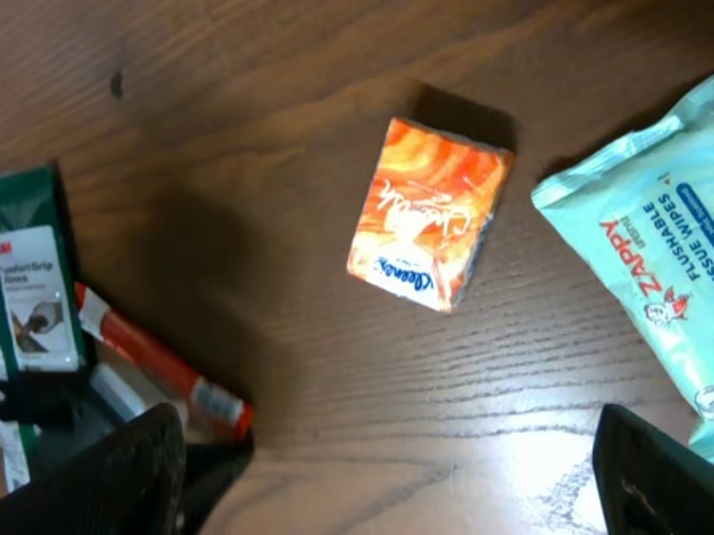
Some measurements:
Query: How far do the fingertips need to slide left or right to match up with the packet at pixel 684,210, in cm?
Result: Right 11.0 centimeters.
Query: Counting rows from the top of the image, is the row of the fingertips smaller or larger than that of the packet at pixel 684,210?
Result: Larger.
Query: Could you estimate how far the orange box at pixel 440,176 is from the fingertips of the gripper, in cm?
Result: 14.0 centimeters.
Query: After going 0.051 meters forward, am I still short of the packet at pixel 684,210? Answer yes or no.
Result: Yes.
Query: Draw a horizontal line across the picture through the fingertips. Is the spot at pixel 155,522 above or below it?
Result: Below.
